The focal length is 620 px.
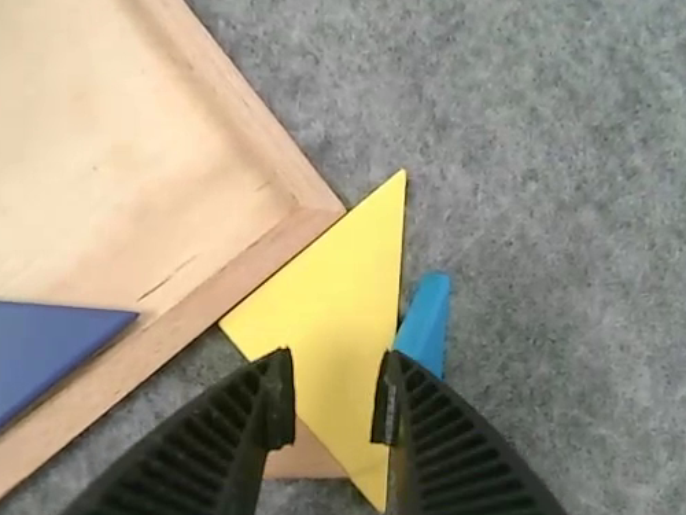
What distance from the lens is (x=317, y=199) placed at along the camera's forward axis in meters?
0.17

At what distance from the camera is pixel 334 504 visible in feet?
0.56

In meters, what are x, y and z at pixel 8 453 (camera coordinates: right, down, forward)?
(-0.077, 0.045, 0.142)

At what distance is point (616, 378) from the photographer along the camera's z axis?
0.20 metres

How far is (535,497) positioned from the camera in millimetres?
89

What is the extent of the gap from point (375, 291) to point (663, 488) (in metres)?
0.12

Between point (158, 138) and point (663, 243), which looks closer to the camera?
point (158, 138)

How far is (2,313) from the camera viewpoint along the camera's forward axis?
0.14 m

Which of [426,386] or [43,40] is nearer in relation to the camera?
[426,386]

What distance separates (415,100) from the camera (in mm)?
195

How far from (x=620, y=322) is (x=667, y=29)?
0.369 feet

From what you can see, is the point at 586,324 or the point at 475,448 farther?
the point at 586,324

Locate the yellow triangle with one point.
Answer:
(338, 286)

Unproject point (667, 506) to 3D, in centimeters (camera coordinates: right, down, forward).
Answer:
(10.5, 8.1, 19.9)

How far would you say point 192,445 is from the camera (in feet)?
0.32

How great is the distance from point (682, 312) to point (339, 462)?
0.435ft

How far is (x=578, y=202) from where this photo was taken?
0.21m

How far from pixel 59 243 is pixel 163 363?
40 mm
